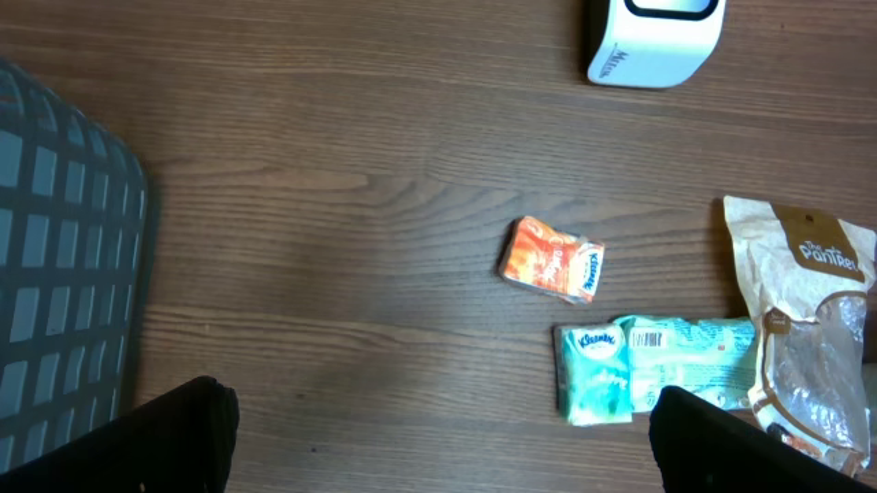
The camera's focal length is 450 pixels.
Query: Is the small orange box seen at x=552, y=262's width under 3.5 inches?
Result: Yes.
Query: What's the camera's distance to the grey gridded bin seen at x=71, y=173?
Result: 9.4 inches.
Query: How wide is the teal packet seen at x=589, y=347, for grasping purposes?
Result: 2.1 inches.
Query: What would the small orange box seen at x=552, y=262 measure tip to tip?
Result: 2.9 inches.
